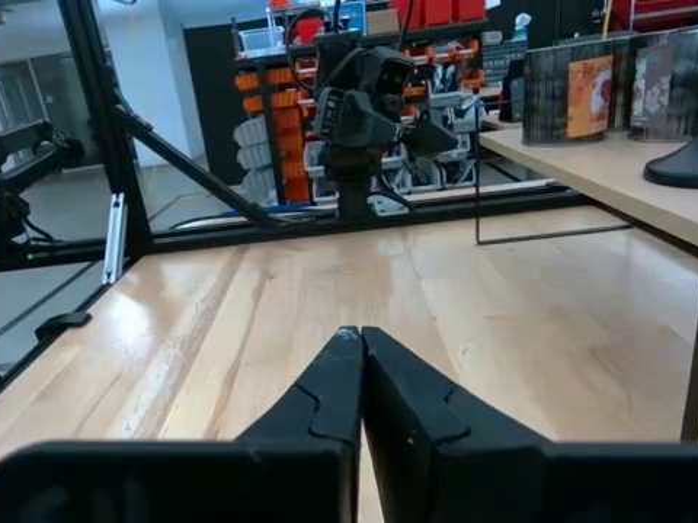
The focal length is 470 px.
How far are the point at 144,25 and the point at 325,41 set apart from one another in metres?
4.769

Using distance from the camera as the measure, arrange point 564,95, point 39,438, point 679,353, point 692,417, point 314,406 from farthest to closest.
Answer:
point 564,95 > point 679,353 > point 39,438 > point 692,417 > point 314,406

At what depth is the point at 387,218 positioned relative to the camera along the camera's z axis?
2.495ft

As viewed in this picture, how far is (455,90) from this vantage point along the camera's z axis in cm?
225.9

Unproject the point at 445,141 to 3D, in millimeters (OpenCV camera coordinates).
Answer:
(112, -141, 560)

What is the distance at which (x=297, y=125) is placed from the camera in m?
2.745

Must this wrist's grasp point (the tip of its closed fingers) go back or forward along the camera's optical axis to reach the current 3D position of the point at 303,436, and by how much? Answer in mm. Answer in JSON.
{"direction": "back", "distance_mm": 52}

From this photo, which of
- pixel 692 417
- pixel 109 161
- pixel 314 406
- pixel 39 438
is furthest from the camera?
pixel 109 161

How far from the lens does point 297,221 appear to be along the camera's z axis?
76.4 cm

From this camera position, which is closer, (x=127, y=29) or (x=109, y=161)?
(x=109, y=161)

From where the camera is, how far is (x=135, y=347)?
1.568ft

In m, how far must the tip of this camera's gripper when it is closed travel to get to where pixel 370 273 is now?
0.491

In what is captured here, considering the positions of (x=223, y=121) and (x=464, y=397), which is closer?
(x=464, y=397)

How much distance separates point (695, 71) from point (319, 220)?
509 mm

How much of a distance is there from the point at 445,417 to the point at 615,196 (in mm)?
299

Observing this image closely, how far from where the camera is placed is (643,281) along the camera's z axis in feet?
1.661

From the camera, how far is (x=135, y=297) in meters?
0.609

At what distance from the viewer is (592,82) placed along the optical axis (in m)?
0.448

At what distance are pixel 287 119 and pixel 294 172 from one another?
31.8 cm

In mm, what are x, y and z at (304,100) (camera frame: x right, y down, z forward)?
(-253, -899, 2601)

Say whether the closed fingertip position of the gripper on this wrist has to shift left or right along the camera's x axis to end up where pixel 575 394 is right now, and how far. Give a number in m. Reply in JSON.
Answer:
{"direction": "right", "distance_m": 0.164}

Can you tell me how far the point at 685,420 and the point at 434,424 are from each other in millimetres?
283

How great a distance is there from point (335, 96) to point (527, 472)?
536 millimetres

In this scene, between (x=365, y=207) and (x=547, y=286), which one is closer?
(x=547, y=286)

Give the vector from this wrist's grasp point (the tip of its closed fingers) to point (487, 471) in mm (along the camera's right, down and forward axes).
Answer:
(11, 0, -67)

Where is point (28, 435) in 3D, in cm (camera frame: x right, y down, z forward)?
(-26.4, 14.3, 36.1)

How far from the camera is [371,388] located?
8.4cm
